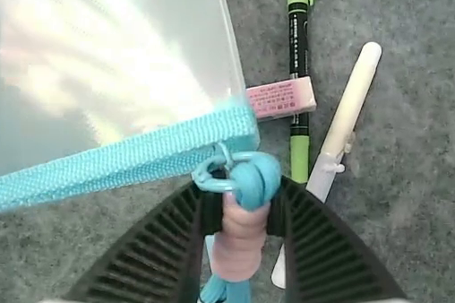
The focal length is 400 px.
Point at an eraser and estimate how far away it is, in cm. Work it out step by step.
Position in the image: (281, 97)
Edges: (278, 81), (285, 116)
Span in pixels = √((285 − 278)² + (116 − 81)²) = 36 px
Actual span ≈ 1.8 cm
Distance = focal length × actual span / span in pixels = 400 × 1.8 / 36 = 20.0 cm
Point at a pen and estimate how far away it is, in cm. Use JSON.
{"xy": [297, 39], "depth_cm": 22.5}
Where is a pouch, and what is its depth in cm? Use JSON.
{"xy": [95, 39], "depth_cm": 21.0}
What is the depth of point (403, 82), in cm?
23.8
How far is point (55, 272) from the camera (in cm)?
19.8
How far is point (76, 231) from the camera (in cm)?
20.2
